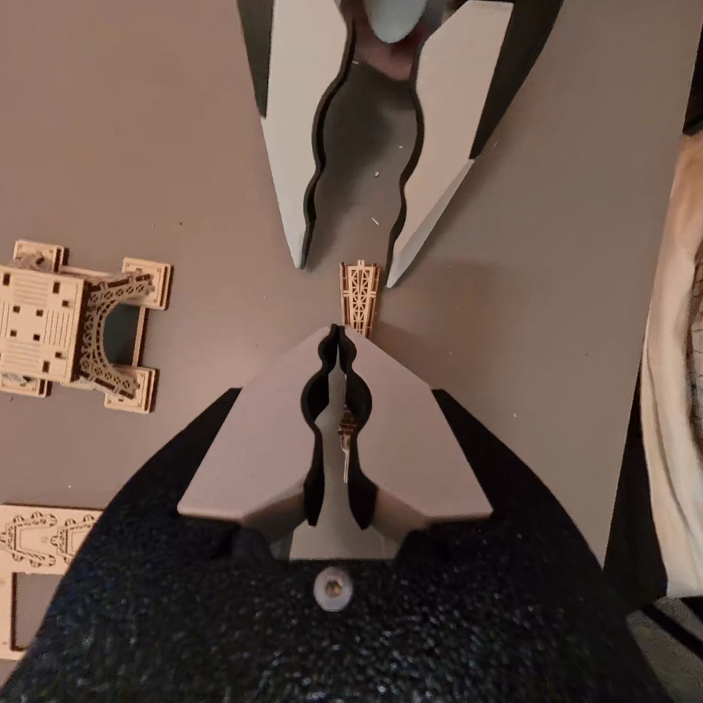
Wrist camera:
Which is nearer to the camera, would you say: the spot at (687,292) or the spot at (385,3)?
Going with the spot at (385,3).
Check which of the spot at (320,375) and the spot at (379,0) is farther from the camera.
The spot at (379,0) sits farther back.
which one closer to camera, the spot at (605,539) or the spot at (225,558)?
The spot at (225,558) is closer to the camera.
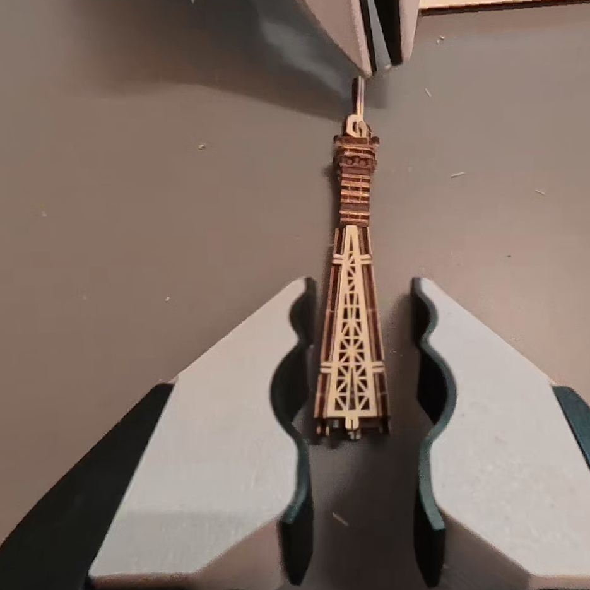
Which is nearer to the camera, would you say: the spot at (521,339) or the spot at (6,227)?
Going with the spot at (521,339).
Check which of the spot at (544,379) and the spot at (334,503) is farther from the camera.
The spot at (334,503) sits farther back.
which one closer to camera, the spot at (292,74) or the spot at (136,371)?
The spot at (136,371) is closer to the camera.
